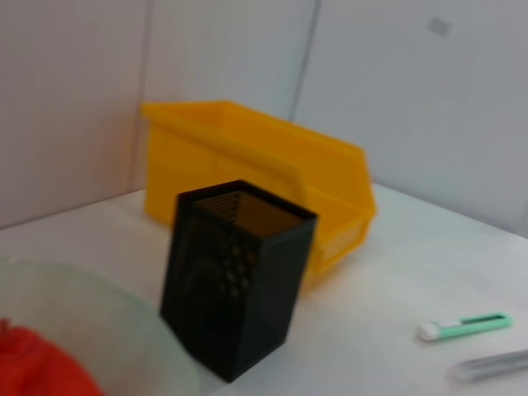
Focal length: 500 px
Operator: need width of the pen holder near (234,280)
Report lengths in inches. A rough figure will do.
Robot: That'd be about 4 in.
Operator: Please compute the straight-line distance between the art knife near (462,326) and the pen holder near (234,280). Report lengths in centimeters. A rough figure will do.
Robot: That's roughly 25 cm.
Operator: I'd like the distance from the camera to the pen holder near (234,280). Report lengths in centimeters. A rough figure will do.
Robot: That's 31 cm.
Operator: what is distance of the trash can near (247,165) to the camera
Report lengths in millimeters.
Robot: The camera is 439 mm from the trash can near (247,165).
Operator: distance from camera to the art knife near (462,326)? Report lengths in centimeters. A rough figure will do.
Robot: Depth: 45 cm.
